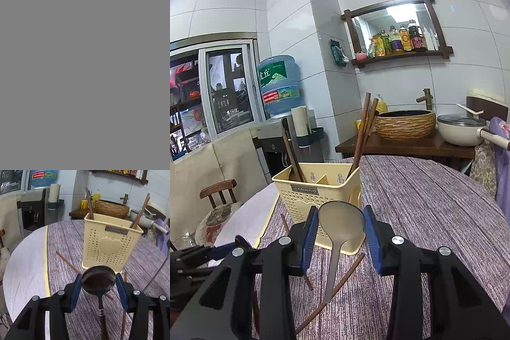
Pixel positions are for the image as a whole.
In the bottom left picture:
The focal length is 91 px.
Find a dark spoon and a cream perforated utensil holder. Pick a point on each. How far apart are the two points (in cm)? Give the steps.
Dark spoon: pixel (98, 280), depth ~ 11.0 cm
Cream perforated utensil holder: pixel (110, 244), depth ~ 21.8 cm
Offset across the image ~ 6.0 cm
Depth offset = 21.8 - 11.0 = 10.8 cm
Distance = sqrt(offset across the image**2 + depth offset**2) = sqrt(6.0**2 + 10.8**2) = 12.4 cm
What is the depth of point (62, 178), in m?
0.642
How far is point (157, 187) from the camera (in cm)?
82.1
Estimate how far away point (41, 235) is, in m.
0.374
